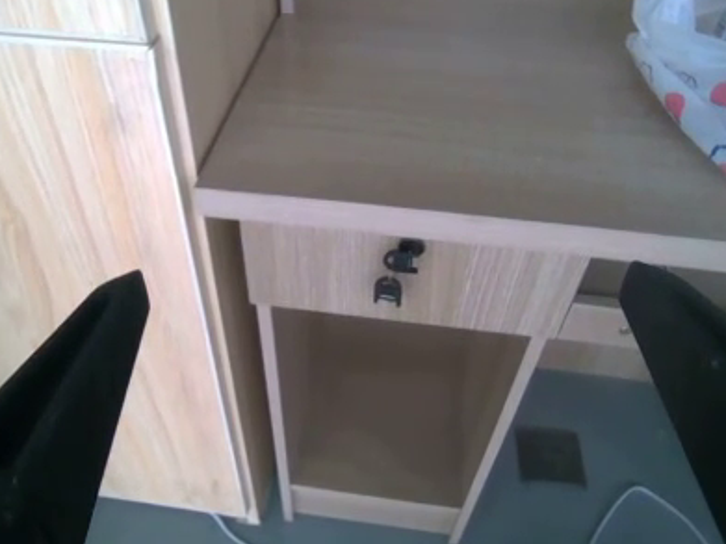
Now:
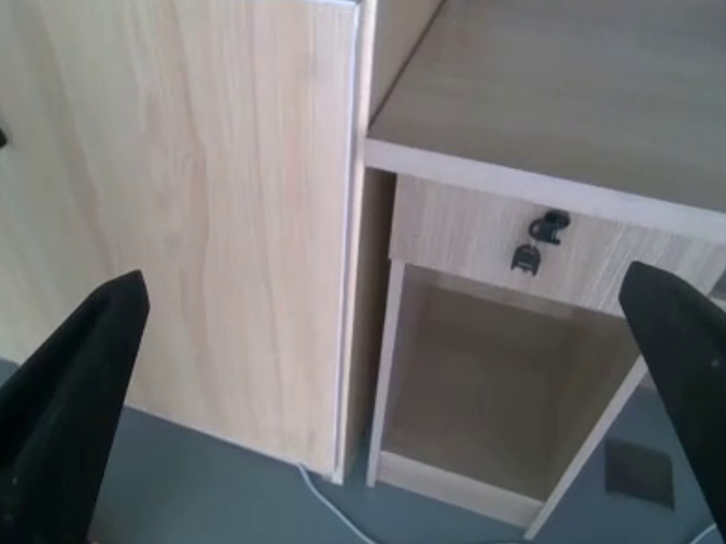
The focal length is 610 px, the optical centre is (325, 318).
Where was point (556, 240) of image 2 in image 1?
[413, 269]
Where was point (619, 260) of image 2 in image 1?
[480, 281]
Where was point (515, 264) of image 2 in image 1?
[377, 297]
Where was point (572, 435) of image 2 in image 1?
[476, 441]
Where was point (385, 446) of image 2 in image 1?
[295, 481]
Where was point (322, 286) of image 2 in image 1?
[186, 340]
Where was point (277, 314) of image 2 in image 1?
[147, 373]
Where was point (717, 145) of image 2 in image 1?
[558, 150]
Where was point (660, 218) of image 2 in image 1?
[509, 236]
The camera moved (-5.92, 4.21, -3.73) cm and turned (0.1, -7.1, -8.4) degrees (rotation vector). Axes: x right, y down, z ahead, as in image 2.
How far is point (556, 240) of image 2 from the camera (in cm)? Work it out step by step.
In image 1: (413, 269)
Lens distortion: small
With the camera's turn undone = (413, 269) rotated by (-0.1, 7.1, 8.4) degrees = (498, 288)
Parallax in x = 498 - 556 = -58 px
Pixels from centre = 498 - 325 = 173 px
Depth = (focal length * move right - pixels from centre * move ahead) / parallax = (610 * (-5.92) - 173 * (-3.73)) / (-58) = (-3611.2 - (-645.29)) / (-58) = -2965.91 / (-58) = 51.1 cm
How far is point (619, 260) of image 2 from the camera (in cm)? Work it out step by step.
In image 1: (480, 281)
Lens distortion: small
With the camera's turn undone = (480, 281) rotated by (-0.1, 7.1, 8.4) degrees = (567, 310)
Parallax in x = 567 - 619 = -52 px
Pixels from centre = 567 - 325 = 242 px
Depth = (focal length * move right - pixels from centre * move ahead) / parallax = (610 * (-5.92) - 242 * (-3.73)) / (-52) = (-3611.2 - (-902.66)) / (-52) = -2708.54 / (-52) = 52.1 cm
